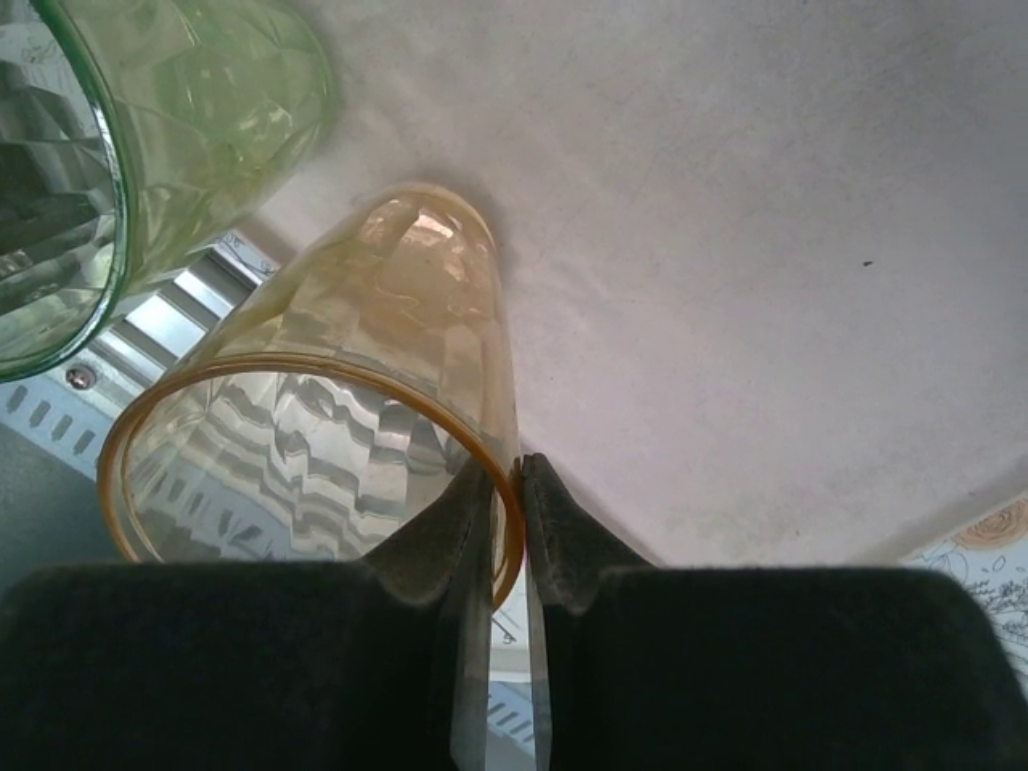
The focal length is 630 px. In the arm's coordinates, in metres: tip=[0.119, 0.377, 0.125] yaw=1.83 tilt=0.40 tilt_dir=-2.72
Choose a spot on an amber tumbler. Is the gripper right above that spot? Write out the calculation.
Amber tumbler: at (326, 413)
Spot straight below the gripper: (534, 303)
Gap right in the picture ≈ -0.055 m
Gap up in the picture ≈ -0.005 m
Picture right, in the arm's axes = (cos(yaw), sin(yaw)) = (cos(1.83), sin(1.83)) = (-0.256, 0.967)
Picture up, in the arm's axes = (-sin(yaw), cos(yaw)) = (-0.967, -0.256)
Move = gap right × picture right + gap up × picture up = -0.055 × (-0.256, 0.967) + (-0.005) × (-0.967, -0.256) = (0.019, -0.052) m
Goal = tip + move = (0.119, 0.377) + (0.019, -0.052) = (0.138, 0.325) m
Length of the move = √(0.019² + (-0.052)²) = 0.055 m
Lined up (within 0.02 m)? 0.055 ≥ 0.02, so no
